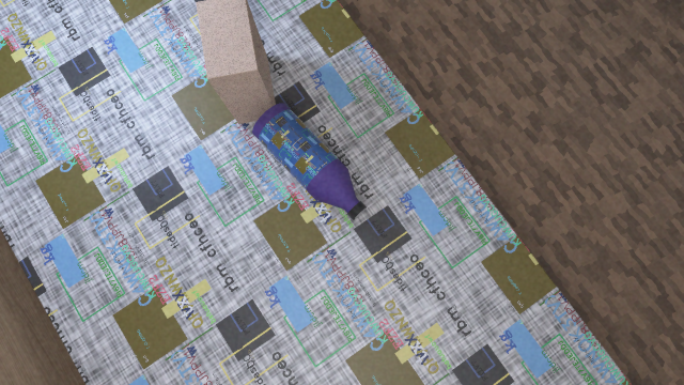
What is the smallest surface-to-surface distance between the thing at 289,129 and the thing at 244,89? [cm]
0.7 cm
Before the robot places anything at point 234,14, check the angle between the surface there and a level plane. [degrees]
0°
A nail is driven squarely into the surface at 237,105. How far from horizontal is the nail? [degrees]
0°
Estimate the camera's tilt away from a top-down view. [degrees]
11°
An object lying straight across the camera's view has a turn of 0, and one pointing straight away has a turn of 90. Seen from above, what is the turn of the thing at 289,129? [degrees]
47°
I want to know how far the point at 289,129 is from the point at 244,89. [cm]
8.9 cm
